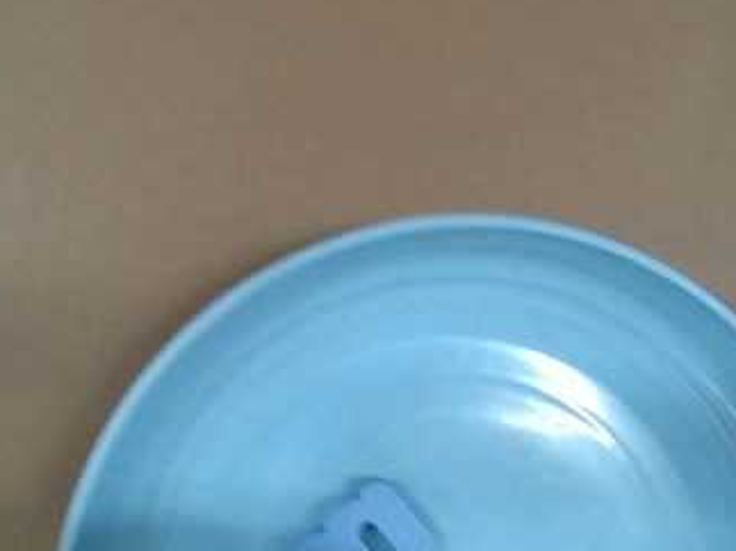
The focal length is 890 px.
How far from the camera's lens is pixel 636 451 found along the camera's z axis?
0.753ft

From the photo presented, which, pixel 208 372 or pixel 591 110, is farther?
pixel 591 110

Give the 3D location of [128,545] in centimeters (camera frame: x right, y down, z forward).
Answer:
(-5.8, 6.5, 21.0)

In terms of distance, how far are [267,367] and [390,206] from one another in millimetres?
54

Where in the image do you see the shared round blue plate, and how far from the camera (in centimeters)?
(709, 486), 22.7 centimeters

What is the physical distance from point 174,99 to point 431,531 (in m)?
0.131

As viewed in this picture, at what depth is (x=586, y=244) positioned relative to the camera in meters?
0.211

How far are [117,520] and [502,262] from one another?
0.366ft

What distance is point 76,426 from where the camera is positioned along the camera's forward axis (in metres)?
0.226

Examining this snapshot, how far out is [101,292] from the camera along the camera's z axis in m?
0.228

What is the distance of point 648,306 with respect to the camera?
220 mm

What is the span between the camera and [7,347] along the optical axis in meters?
0.225

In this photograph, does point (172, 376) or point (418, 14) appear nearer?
point (172, 376)

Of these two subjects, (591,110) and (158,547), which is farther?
(591,110)

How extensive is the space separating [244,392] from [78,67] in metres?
0.096

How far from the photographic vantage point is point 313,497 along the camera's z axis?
0.733 feet

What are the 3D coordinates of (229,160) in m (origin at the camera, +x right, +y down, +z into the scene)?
(-0.037, -0.030, 0.232)

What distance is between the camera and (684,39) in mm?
244
